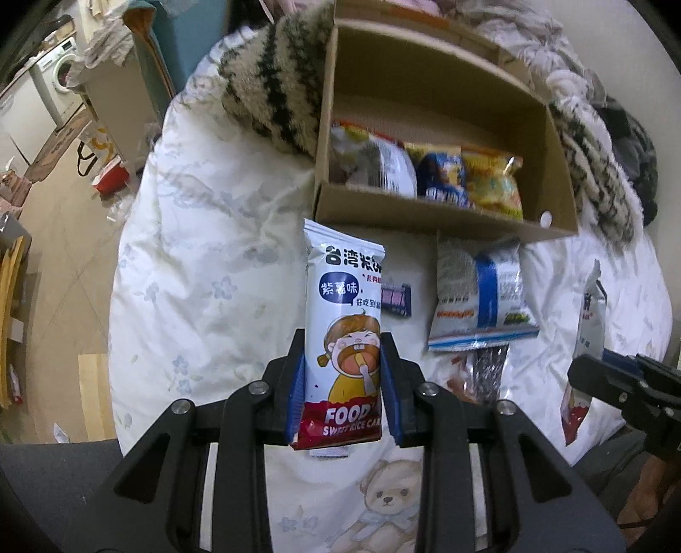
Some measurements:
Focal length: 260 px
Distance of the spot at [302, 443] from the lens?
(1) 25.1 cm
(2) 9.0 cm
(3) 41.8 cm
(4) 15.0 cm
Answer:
(2) 9.0 cm
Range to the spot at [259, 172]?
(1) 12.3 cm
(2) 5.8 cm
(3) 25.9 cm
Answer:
(3) 25.9 cm
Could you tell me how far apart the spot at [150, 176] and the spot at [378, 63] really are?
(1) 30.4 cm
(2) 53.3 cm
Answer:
(1) 30.4 cm
